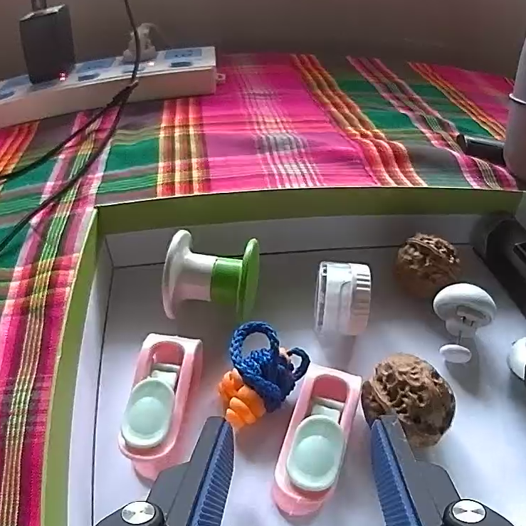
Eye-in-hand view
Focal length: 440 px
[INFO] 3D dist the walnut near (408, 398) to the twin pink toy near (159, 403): 74 mm.
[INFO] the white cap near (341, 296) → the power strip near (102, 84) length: 293 mm.
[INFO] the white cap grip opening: 19 mm.
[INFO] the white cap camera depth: 154 mm.
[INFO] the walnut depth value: 127 mm.
